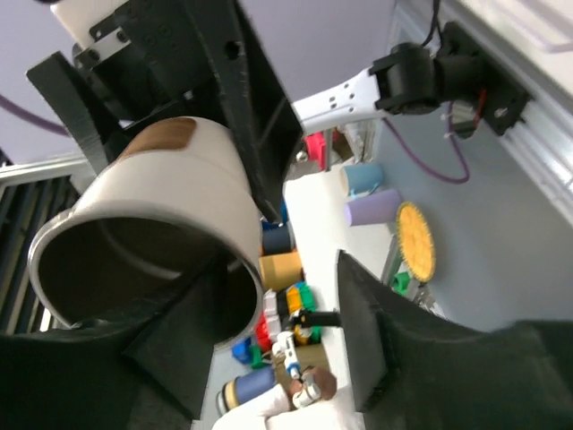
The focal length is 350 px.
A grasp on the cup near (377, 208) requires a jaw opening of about 7.6 centimeters.
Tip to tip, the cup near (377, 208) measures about 14.4 centimeters.
